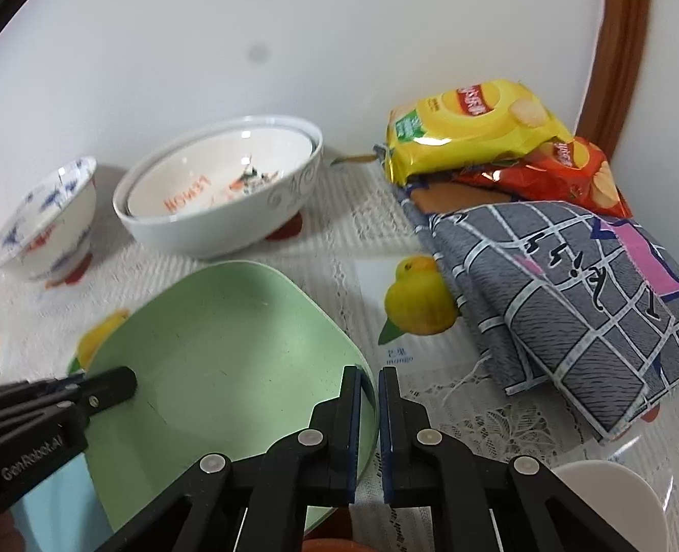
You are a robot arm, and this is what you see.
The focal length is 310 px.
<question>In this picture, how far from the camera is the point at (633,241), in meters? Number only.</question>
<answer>0.194</answer>
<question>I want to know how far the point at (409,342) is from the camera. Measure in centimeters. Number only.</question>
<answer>19.3</answer>
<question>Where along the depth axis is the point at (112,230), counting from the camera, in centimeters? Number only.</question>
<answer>30.3</answer>
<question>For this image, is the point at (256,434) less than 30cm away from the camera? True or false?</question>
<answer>true</answer>
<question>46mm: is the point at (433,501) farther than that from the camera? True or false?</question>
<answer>true</answer>
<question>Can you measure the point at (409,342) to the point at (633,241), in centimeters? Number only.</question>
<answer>24.0</answer>
